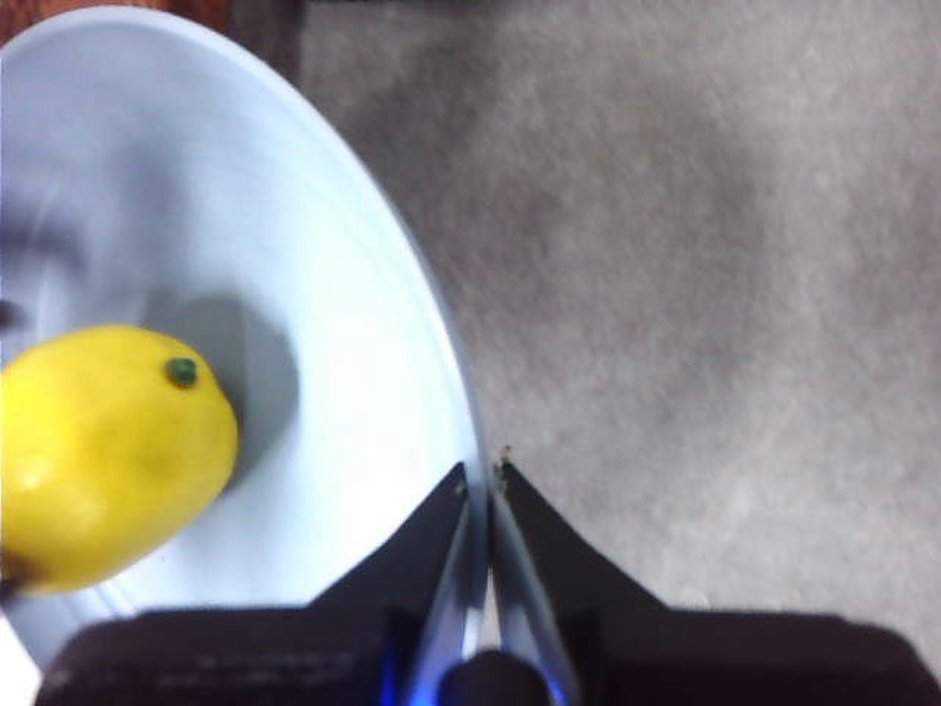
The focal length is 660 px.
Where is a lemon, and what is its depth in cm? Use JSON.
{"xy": [119, 440], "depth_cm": 15.6}
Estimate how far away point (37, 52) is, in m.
0.149
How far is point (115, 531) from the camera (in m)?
0.156
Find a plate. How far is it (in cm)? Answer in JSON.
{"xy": [184, 202], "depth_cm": 17.3}
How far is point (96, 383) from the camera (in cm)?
15.9
